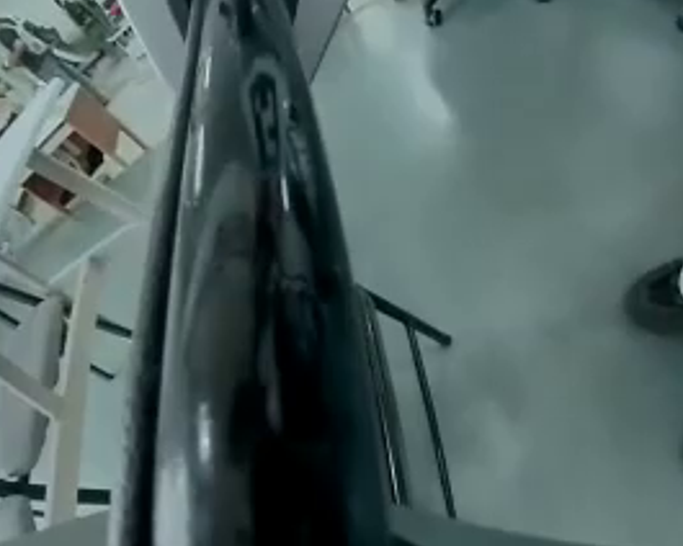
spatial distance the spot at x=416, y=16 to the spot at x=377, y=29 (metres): 0.17
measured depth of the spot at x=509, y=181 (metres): 1.01
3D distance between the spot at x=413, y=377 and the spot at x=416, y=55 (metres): 1.16
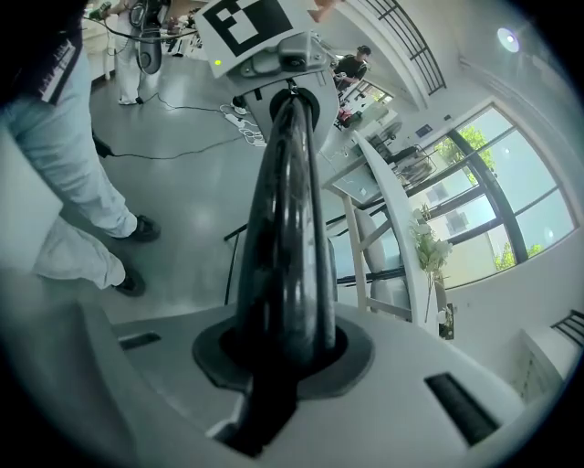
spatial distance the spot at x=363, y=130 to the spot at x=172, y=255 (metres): 5.91
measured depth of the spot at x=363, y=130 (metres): 3.90
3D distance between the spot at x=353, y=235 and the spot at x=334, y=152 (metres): 2.42
